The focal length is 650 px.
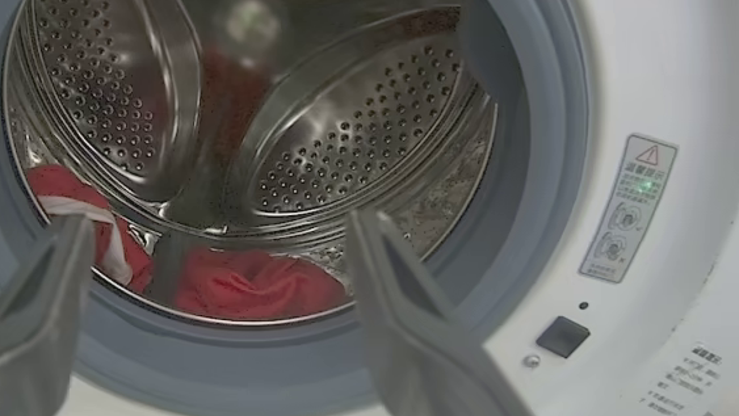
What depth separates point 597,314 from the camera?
1.330 ft

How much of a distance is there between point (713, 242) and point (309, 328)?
0.248 metres

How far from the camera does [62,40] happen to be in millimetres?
661

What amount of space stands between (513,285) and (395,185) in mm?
425

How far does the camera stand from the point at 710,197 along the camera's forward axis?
0.367 meters

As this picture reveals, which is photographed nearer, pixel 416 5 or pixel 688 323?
pixel 688 323

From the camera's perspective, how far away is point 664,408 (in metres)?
0.418

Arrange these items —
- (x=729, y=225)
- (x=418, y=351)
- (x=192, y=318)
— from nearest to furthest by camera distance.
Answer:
(x=418, y=351)
(x=729, y=225)
(x=192, y=318)

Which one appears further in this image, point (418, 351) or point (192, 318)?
point (192, 318)

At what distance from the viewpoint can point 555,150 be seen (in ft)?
1.154

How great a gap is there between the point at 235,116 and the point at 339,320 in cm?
34.2

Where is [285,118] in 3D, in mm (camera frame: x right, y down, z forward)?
(-97, -102, 740)

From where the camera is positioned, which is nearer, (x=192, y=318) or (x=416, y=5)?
(x=192, y=318)

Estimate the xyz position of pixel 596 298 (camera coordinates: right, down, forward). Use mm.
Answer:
(125, 51, 400)

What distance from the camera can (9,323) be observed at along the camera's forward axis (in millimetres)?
79

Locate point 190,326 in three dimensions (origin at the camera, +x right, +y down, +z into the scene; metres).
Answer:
(-0.131, 0.088, 0.461)

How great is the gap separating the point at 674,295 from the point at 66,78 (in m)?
0.614

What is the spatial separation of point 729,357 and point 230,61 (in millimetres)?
514

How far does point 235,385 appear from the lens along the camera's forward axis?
15.93 inches

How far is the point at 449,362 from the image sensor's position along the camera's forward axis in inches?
3.12

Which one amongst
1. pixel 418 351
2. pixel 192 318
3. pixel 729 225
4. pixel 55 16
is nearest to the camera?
pixel 418 351

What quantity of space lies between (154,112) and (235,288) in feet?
0.935

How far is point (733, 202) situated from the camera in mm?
361
